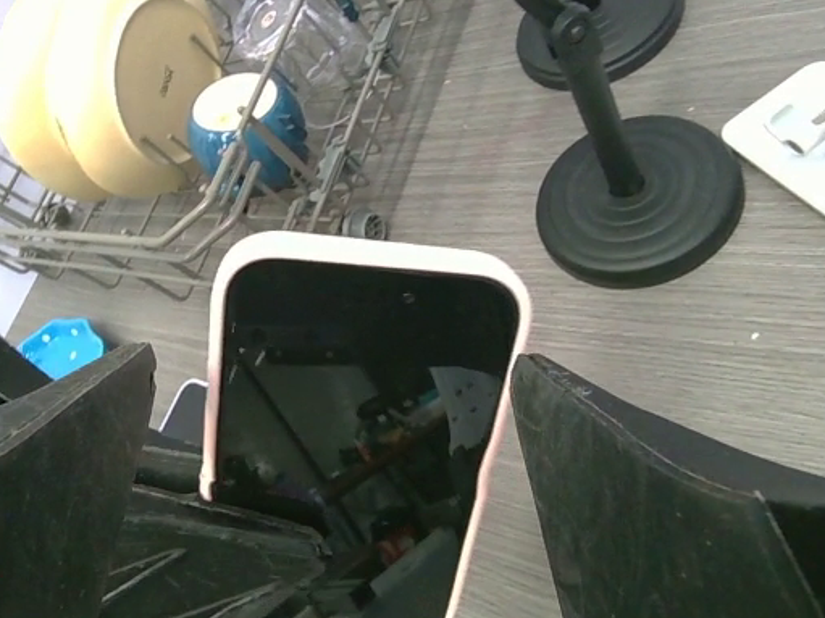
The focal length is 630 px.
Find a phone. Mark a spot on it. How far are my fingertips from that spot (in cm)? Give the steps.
Where the fingertips would meet: pixel (329, 369), depth ≈ 14.9 cm
Phone: pixel (362, 354), depth ≈ 15.3 cm
Ahead = object depth - fingertip depth = 15.3 - 14.9 = 0.4 cm
Right of the fingertips ≈ 0.8 cm
Down from the fingertips ≈ -0.3 cm
Total distance = √(ahead² + right² + down²) = √(0.4² + 0.8² + (-0.3)²) = 0.9 cm
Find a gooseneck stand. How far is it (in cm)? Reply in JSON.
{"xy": [641, 197], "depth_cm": 35.2}
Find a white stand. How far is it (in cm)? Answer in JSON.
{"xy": [820, 165], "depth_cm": 31.7}
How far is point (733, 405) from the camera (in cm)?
30.0
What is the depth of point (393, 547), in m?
0.178
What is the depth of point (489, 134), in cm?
45.9
